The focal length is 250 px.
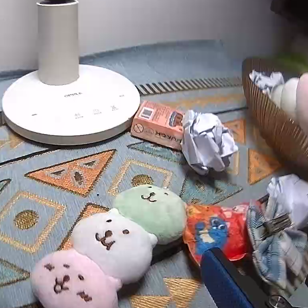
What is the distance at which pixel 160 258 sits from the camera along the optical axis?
163 mm

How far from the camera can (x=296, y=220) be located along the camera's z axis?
207 mm

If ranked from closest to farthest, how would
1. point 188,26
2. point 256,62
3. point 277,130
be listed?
point 277,130 → point 256,62 → point 188,26

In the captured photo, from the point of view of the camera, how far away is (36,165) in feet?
0.646

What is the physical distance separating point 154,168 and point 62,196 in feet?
0.286

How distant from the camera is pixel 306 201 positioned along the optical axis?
199mm

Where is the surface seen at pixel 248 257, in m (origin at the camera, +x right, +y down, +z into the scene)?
(0.081, 0.080, 0.177)

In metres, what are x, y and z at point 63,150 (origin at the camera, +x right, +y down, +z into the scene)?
(-0.083, -0.004, 0.218)

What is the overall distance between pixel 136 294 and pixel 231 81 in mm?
396

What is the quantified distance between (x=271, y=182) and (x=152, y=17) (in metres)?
0.307

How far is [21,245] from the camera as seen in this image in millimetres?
143

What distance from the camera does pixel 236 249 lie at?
16.1 centimetres

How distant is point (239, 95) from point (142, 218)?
1.042 feet

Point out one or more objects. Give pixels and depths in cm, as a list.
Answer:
- woven basket (287, 135): 21.6 cm
- paper ball (207, 142): 20.2 cm
- orange box (157, 119): 24.8 cm
- three-ball dango plush (105, 249): 12.7 cm

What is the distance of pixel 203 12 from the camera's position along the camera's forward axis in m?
0.403

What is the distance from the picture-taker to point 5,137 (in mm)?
213

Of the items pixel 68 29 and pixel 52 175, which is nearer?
pixel 52 175

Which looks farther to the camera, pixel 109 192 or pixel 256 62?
pixel 256 62
